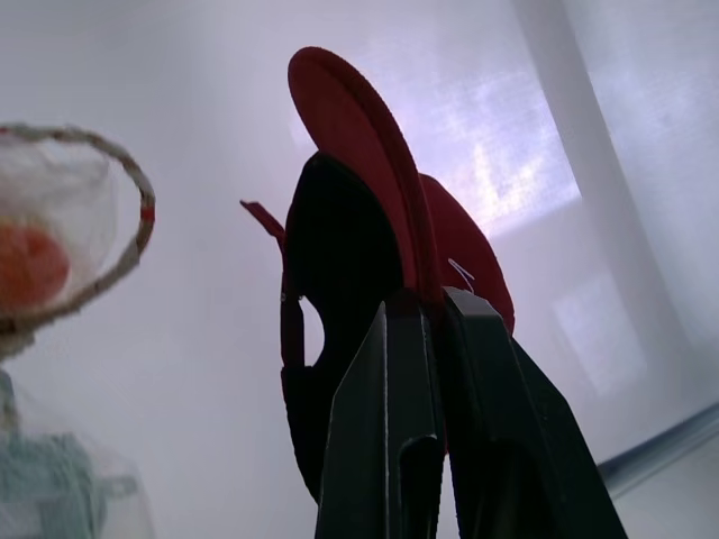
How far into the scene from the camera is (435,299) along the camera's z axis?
8.7 cm

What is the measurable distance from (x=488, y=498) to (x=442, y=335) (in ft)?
0.10

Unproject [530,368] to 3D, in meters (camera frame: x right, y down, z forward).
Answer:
(0.029, 0.016, 0.071)

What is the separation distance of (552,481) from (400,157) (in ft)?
0.20

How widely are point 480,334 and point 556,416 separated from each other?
0.02 metres

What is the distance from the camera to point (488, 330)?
0.248 feet

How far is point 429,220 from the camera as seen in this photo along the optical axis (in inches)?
3.48

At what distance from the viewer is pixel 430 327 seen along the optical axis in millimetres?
86

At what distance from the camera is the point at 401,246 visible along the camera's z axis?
0.10 meters

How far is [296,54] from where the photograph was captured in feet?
0.36

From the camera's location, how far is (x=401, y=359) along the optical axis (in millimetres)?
71

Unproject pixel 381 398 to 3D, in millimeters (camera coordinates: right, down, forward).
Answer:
(4, 19, 66)

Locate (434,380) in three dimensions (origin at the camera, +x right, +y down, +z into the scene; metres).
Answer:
(0.012, 0.017, 0.067)

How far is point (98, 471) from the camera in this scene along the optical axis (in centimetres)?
43.7

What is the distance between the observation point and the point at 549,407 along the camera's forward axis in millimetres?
65
